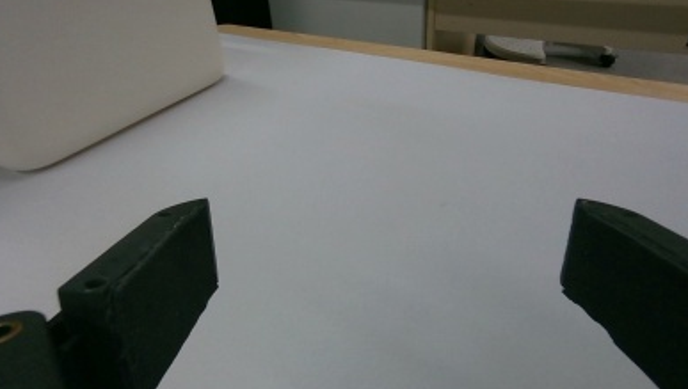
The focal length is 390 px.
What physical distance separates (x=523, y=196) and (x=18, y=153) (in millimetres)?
390

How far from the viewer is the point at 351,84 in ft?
1.37

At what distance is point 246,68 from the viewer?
0.48 m

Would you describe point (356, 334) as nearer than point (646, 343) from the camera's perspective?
No

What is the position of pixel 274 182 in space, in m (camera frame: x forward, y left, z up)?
(0.293, 0.052, 0.009)

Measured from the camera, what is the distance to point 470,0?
4.340 ft

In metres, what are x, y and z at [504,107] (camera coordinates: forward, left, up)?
(0.348, -0.146, 0.080)

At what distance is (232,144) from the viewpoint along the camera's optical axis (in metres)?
0.34

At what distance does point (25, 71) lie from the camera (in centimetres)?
29.8

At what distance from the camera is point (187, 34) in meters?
0.40

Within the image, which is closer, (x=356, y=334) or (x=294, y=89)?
(x=356, y=334)

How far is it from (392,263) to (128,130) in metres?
0.30

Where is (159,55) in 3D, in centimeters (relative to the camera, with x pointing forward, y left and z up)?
(37.8, 18.0, 13.6)

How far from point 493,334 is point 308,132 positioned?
0.756ft

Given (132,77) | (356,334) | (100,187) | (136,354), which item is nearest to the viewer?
(136,354)

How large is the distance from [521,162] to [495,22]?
1.25 meters

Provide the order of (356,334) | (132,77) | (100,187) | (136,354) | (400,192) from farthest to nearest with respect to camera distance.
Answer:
(132,77)
(100,187)
(400,192)
(356,334)
(136,354)

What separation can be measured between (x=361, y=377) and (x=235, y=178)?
0.607 ft

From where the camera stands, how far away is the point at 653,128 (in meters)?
0.30

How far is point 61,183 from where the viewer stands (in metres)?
0.32

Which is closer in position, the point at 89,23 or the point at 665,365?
the point at 665,365

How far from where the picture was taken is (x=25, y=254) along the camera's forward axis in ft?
0.84

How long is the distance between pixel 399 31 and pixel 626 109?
4.258ft
